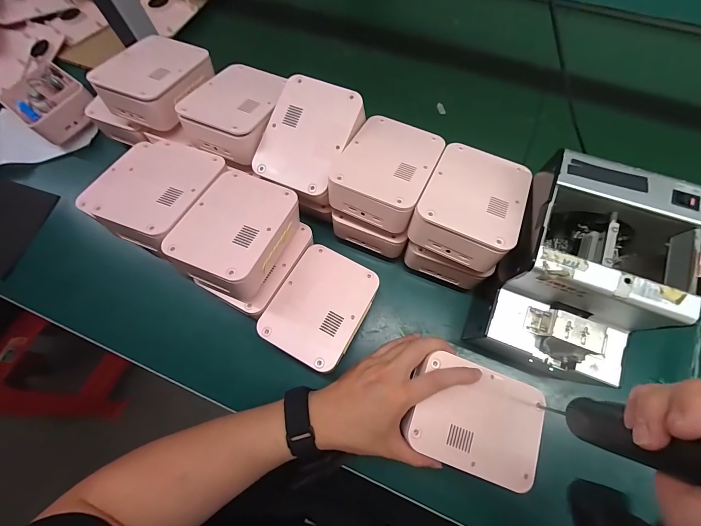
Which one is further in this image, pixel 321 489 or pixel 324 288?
pixel 321 489

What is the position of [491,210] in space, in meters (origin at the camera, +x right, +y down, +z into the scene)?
(0.139, -0.052, 0.303)

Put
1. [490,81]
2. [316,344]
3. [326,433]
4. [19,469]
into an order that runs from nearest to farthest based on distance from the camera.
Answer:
[326,433] < [316,344] < [490,81] < [19,469]

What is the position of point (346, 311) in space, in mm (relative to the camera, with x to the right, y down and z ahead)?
(-5, 54, 344)

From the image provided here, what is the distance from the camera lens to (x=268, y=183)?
35.5 cm

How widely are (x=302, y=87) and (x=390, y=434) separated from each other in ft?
1.265

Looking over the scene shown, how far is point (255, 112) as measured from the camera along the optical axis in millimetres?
355

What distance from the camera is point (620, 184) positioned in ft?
0.879

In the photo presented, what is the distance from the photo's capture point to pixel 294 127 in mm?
355

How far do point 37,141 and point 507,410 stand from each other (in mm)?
835

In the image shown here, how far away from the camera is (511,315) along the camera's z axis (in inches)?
12.07

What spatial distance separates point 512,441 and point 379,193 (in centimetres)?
27.8

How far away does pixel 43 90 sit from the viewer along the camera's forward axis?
1.541 ft

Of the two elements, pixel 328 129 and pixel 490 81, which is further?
pixel 490 81

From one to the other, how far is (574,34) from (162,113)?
0.794 meters

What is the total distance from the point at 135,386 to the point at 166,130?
3.101ft

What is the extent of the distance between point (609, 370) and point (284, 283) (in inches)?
13.05

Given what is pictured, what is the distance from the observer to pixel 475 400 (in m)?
0.308

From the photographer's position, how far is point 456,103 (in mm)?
505

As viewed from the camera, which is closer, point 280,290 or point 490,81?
point 280,290

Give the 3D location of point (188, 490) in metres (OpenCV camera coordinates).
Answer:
(-0.153, 0.214, 0.289)

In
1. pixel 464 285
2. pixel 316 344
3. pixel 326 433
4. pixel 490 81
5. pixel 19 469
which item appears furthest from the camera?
pixel 19 469

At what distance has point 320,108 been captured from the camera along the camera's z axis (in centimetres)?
35.0
